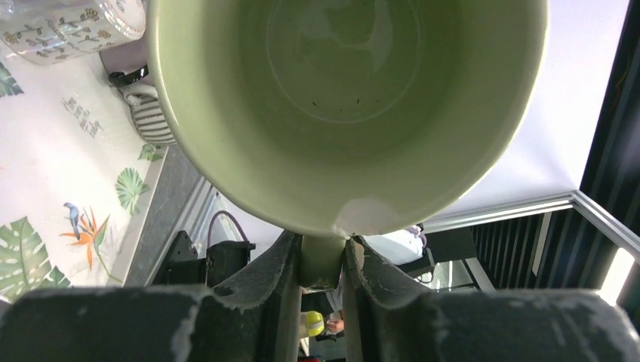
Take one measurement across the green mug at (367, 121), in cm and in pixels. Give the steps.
True span ≈ 9.6 cm
Endpoints: (168, 121), (520, 121)
Apparent span = 520 - 168 = 352 px
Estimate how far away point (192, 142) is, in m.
0.09
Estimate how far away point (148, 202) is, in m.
0.51
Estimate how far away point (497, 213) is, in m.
0.86
